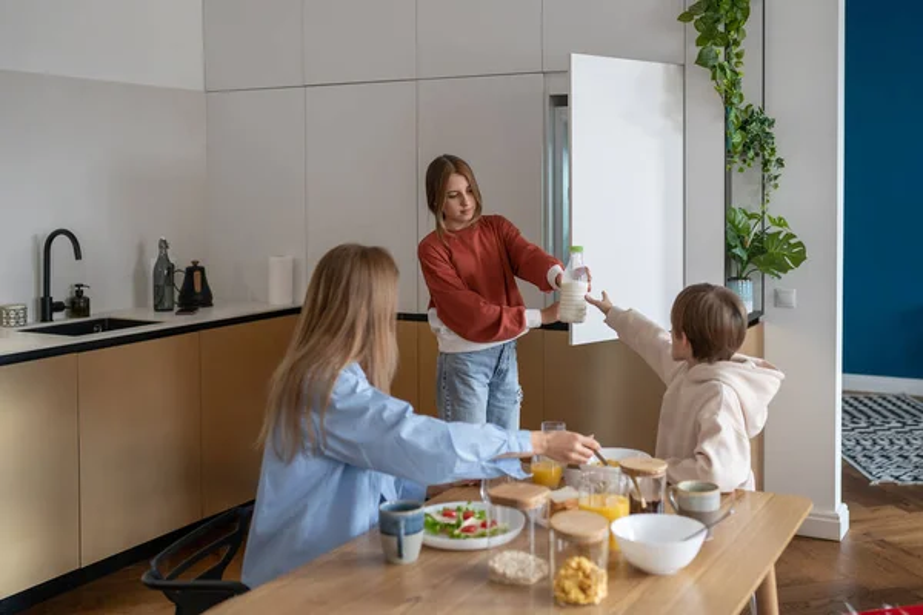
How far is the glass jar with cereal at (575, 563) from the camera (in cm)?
170.1
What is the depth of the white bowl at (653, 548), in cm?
181.2
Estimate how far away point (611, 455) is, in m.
2.268
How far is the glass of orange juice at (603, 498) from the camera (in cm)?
198.9
